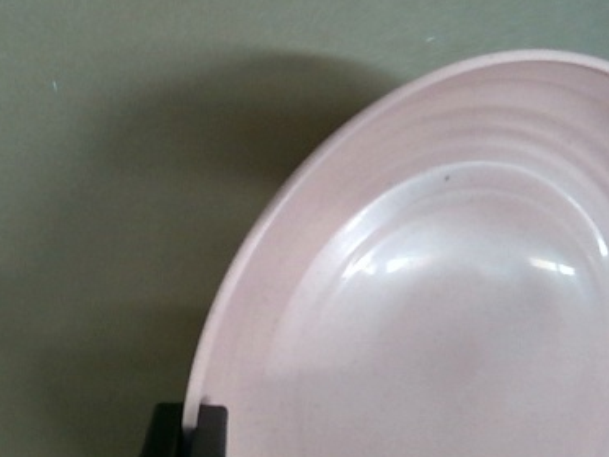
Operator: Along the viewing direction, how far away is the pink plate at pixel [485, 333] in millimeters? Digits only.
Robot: 192
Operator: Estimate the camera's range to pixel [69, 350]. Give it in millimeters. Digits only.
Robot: 245
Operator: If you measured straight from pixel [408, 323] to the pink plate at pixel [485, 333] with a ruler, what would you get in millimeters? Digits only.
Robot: 25
